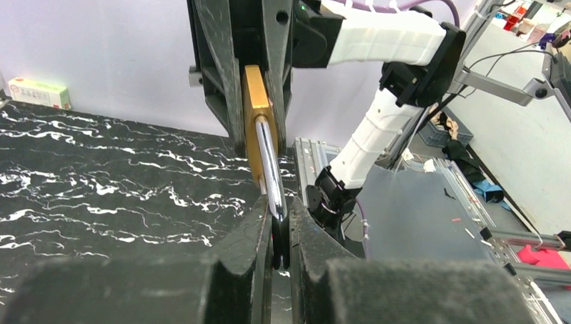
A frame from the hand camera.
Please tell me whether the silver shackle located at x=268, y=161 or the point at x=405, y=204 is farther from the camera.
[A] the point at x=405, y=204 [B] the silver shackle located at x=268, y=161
[A]
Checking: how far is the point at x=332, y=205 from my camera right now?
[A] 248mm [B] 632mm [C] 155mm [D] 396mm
[B]
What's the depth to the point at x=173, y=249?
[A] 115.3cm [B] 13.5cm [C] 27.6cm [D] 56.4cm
[D]
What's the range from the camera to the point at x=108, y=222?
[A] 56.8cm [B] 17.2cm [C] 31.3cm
[A]
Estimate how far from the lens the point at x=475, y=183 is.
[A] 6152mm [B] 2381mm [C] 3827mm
[B]
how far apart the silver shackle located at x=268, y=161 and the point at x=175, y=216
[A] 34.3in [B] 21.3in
[B]
